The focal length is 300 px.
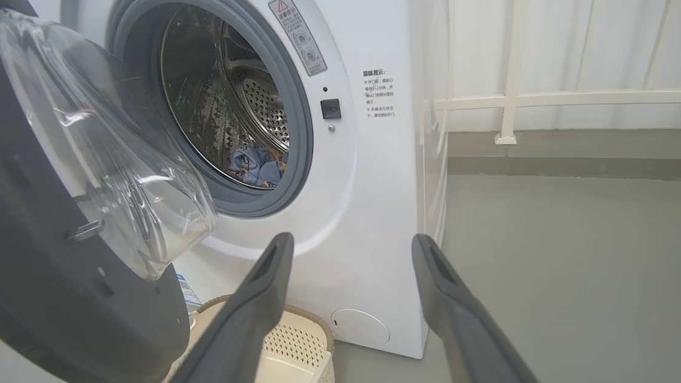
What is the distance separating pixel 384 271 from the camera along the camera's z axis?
43.9 centimetres

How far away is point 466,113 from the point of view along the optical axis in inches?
49.55

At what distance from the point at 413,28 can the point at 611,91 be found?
117.2 cm

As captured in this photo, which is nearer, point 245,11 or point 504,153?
point 245,11

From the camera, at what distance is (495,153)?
112.2 centimetres

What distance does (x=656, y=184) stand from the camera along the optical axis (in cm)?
92.3

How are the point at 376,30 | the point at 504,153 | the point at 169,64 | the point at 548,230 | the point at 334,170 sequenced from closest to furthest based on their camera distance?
the point at 376,30, the point at 334,170, the point at 169,64, the point at 548,230, the point at 504,153

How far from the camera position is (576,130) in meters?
1.158

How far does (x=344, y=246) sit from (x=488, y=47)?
1055mm

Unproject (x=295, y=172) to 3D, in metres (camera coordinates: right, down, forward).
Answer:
(-0.065, -0.026, 0.426)

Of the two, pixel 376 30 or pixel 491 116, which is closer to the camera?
pixel 376 30

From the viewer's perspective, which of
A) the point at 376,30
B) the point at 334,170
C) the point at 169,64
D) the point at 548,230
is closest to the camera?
the point at 376,30

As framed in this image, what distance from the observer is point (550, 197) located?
0.966m

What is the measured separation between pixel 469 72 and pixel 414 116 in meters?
1.027

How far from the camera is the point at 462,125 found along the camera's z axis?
1287 millimetres

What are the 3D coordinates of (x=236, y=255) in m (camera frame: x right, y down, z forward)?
(-0.197, 0.120, 0.555)

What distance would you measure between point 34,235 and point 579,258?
0.945 metres

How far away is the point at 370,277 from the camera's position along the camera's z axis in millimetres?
457

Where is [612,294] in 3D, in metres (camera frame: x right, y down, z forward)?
(0.580, 0.219, 0.594)

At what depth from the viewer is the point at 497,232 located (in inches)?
33.38

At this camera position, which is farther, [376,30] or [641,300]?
[641,300]

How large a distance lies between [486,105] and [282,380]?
45.91 inches

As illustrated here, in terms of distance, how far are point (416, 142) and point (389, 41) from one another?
0.345 feet
